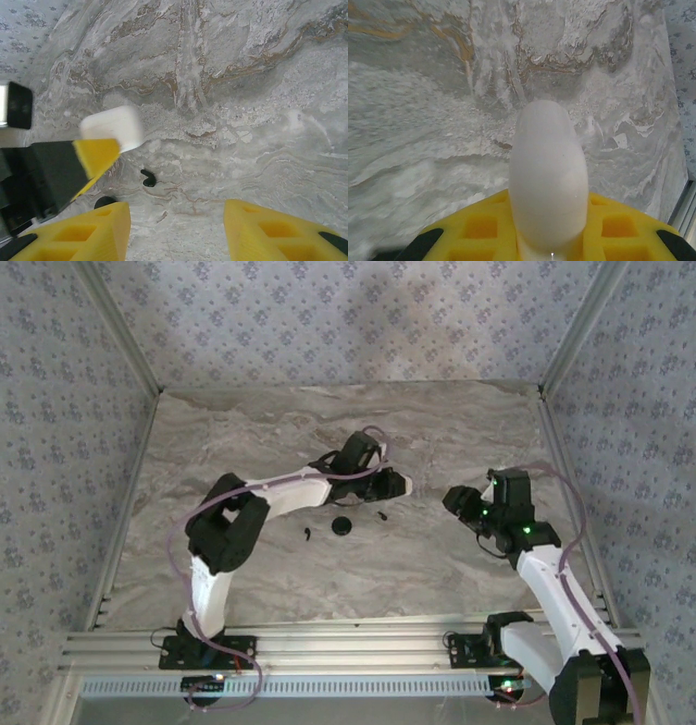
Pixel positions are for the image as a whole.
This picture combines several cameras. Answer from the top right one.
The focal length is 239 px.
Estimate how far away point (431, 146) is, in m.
0.14
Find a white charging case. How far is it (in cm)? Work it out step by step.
Position in the image: (547, 170)
Opposite edges: (509, 180), (587, 180)
Span in the image = 587 − 509 = 78 px
Physical span ≈ 2.0 cm
Distance = focal length × physical span ÷ span in the image = 239 × 2.0 ÷ 78 = 6.1 cm
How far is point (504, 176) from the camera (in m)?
0.17
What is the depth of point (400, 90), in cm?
12.8
